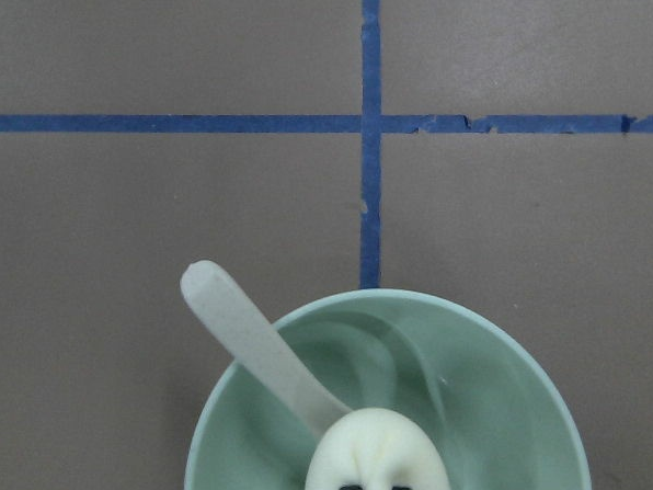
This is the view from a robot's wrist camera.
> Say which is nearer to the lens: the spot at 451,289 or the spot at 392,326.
the spot at 392,326
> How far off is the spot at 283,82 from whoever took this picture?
26.4 centimetres
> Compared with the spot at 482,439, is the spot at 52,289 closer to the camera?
no
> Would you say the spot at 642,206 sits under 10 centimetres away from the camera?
no
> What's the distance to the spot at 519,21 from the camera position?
26.3 centimetres
